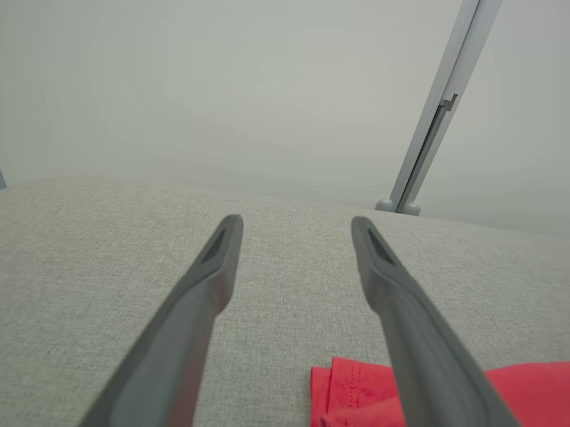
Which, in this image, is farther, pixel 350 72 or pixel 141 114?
pixel 141 114

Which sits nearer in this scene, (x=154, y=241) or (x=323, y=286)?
(x=323, y=286)

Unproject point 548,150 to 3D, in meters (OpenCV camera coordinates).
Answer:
(0.602, -0.144, 0.603)

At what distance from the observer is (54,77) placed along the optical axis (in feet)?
2.019

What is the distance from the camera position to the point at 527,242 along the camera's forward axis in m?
0.381

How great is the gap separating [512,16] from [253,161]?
1.909 ft

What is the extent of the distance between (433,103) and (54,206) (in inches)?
25.74

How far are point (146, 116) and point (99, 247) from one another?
460 mm

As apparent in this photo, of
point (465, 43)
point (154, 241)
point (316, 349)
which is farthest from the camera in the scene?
point (465, 43)

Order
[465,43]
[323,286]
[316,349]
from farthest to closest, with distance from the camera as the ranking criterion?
1. [465,43]
2. [323,286]
3. [316,349]

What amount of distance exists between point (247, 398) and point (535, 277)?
0.335 meters

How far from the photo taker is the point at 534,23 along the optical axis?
0.479 meters

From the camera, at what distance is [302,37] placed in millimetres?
533

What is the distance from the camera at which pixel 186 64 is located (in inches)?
22.76

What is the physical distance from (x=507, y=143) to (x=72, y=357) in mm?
797

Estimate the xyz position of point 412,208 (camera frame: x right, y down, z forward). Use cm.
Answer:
(32.3, -1.3, 71.3)

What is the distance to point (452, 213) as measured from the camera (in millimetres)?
715

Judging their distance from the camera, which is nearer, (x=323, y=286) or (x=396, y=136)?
(x=323, y=286)

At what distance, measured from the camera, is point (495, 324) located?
0.239m

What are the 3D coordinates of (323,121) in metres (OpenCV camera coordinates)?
(0.084, -0.197, 0.613)

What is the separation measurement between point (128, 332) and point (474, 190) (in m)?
0.749

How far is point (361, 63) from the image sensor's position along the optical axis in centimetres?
54.7

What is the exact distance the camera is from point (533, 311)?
25.7 cm
